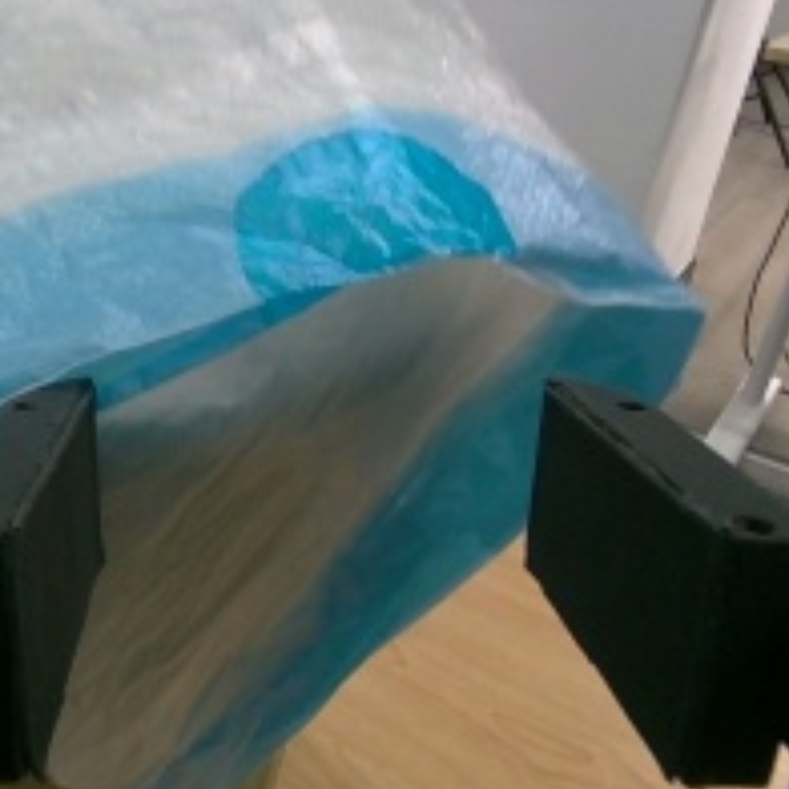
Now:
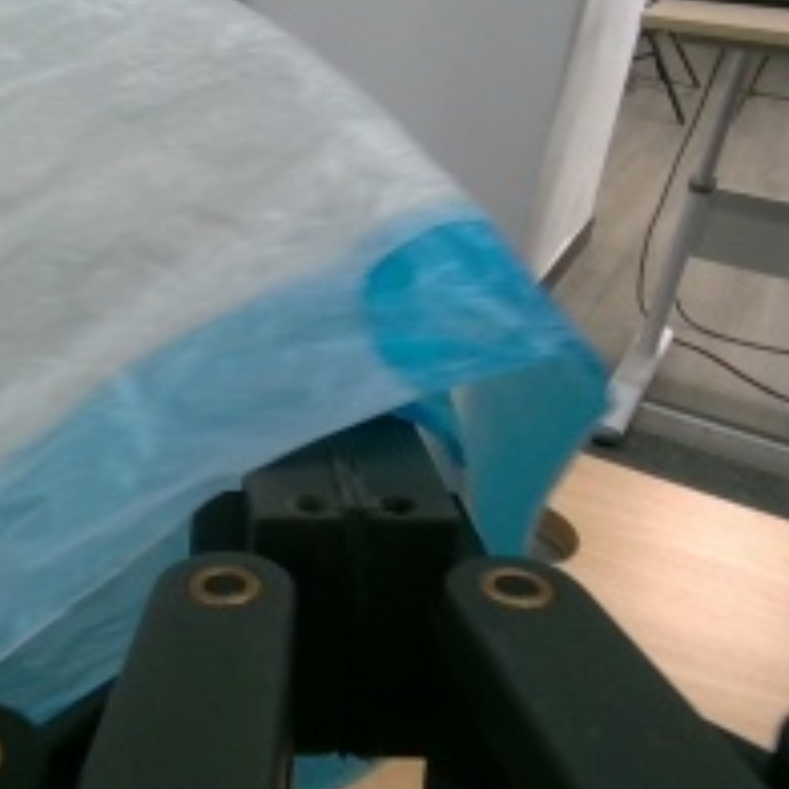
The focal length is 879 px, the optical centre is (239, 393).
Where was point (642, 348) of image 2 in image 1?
[746, 396]
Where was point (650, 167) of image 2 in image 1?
[753, 212]
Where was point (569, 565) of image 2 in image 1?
hidden
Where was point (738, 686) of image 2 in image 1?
out of view
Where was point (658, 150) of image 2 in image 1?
[763, 196]
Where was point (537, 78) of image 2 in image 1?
[646, 113]
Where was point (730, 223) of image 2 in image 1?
out of view
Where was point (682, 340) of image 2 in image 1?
out of view
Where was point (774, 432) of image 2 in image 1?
out of view
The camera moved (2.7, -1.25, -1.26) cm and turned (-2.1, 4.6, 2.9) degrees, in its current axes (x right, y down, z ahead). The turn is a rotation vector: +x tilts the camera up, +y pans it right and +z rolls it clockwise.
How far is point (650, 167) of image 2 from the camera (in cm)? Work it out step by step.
Match in image 1: (753, 212)
Lens distortion: small
Corrected for the turn = (753, 212) rotated by (2.1, -4.6, -2.9) degrees = (656, 163)
Shift in x = 656 - 650 = 6 px, too small to triangulate
Depth by eye: about 299.7 cm
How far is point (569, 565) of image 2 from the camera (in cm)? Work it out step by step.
Match in image 1: hidden, so can't triangulate
Depth by eye: about 41.4 cm
